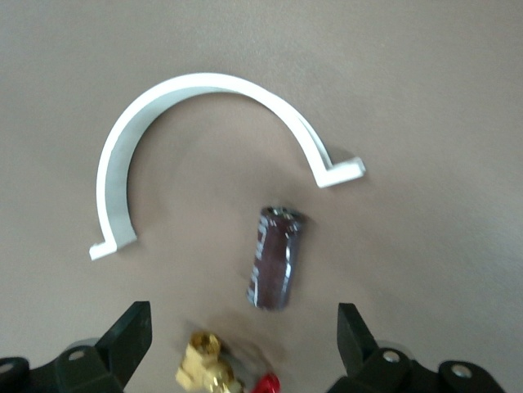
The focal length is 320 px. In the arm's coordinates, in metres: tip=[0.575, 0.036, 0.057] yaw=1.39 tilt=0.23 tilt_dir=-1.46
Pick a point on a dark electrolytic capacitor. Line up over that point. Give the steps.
Dark electrolytic capacitor: pixel (275, 256)
Where the gripper would land: (260, 290)
Error right in the image ≈ 0.010 m
Error up in the image ≈ 0.022 m
Image right, in the arm's axes = (cos(yaw), sin(yaw)) = (cos(1.39), sin(1.39)) = (0.180, 0.984)
Image up, in the arm's axes = (-sin(yaw), cos(yaw)) = (-0.984, 0.180)
Move = error right × image right + error up × image up = 0.010 × (0.180, 0.984) + 0.022 × (-0.984, 0.180) = (-0.020, 0.014) m
New position = tip + move = (0.575, 0.036) + (-0.020, 0.014) = (0.555, 0.050) m
Length of the move = √((-0.020)² + 0.014²) = 0.024 m
Lined up before moving (within 0.02 m)? 0.024 ≥ 0.02, so no
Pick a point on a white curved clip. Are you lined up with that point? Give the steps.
White curved clip: pixel (158, 101)
Where the gripper would land: (260, 290)
Error right in the image ≈ -0.066 m
Error up in the image ≈ 0.119 m
Image right, in the arm's axes = (cos(yaw), sin(yaw)) = (cos(1.39), sin(1.39)) = (0.180, 0.984)
Image up, in the arm's axes = (-sin(yaw), cos(yaw)) = (-0.984, 0.180)
Move = error right × image right + error up × image up = -0.066 × (0.180, 0.984) + 0.119 × (-0.984, 0.180) = (-0.129, -0.044) m
New position = tip + move = (0.575, 0.036) + (-0.129, -0.044) = (0.446, -0.008) m
Length of the move = √((-0.129)² + (-0.044)²) = 0.136 m
Lined up (within 0.02 m)? 0.136 ≥ 0.02, so no
